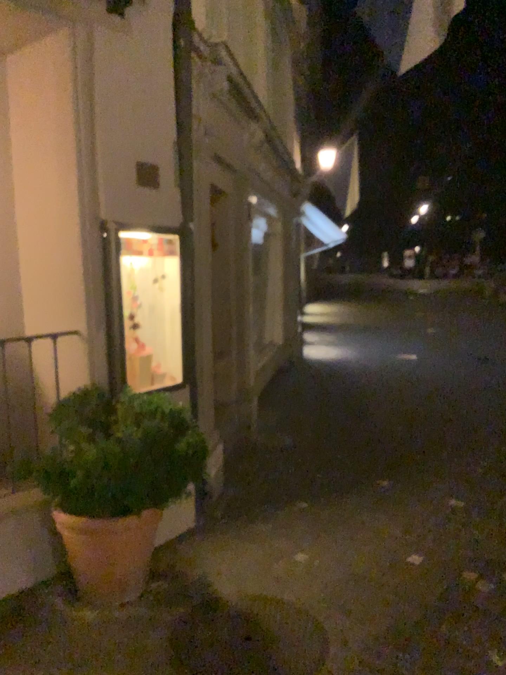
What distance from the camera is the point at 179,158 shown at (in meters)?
3.45

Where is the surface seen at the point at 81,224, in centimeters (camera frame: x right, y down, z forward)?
(-92, -57, 308)

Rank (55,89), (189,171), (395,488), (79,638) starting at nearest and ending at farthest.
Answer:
(79,638) → (55,89) → (189,171) → (395,488)

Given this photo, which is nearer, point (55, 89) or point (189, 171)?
point (55, 89)

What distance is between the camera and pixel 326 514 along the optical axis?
13.1 ft

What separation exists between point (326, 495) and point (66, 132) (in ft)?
10.2

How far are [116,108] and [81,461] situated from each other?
1.92 meters

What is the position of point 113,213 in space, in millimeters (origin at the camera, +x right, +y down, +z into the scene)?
(-768, -645, 3143)

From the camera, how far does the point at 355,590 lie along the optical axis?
2979 mm

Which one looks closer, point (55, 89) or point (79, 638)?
point (79, 638)

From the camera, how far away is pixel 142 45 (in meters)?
3.23

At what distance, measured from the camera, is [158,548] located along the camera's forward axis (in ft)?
11.1

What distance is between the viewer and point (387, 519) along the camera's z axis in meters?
3.91

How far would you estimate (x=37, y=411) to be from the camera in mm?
3475

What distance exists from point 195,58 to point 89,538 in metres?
2.87

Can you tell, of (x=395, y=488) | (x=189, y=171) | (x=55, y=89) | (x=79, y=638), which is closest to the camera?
(x=79, y=638)

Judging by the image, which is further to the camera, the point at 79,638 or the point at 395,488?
the point at 395,488

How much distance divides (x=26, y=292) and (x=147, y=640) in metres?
2.06

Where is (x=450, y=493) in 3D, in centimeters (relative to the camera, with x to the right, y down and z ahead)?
(153, 126, 438)

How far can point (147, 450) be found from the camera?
2.54m

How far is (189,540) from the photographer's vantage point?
357 cm

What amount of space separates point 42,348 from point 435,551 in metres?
2.67

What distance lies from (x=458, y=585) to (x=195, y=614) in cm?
142
